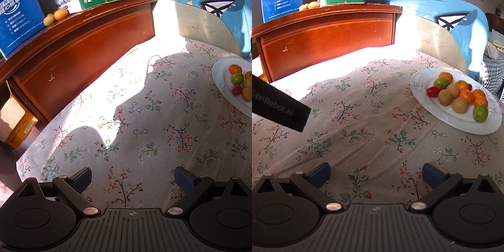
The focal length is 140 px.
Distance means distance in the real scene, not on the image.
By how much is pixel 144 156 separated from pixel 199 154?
8.2cm

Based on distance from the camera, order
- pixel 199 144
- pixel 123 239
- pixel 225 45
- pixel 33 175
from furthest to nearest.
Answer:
pixel 225 45, pixel 33 175, pixel 199 144, pixel 123 239

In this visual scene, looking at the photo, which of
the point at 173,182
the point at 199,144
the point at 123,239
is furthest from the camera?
the point at 199,144

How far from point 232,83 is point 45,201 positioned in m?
0.345

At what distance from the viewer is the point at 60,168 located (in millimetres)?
222

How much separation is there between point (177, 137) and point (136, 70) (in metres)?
0.198

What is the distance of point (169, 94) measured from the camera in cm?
26.8

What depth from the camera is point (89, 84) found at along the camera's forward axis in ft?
1.140

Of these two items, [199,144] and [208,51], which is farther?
[208,51]

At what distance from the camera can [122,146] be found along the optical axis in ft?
0.738

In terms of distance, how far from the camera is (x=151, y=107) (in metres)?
0.255

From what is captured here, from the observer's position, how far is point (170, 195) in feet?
0.540

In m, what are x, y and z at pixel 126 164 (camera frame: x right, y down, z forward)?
(0.001, 0.056, 0.205)

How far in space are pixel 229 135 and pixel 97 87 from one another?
0.285 metres

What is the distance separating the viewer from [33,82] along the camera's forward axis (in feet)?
0.769

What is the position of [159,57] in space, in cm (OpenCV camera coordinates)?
(8.5, -18.1, 34.1)

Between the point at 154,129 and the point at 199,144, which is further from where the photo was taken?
the point at 154,129

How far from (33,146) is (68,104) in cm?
12.4

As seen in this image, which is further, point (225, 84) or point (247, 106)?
point (225, 84)

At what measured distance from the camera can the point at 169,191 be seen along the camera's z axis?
168 mm

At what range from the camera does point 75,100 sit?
12.32 inches

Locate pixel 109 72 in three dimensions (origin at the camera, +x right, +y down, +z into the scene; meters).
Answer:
(-0.043, -0.135, 0.346)

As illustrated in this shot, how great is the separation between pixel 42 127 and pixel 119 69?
12.66 inches
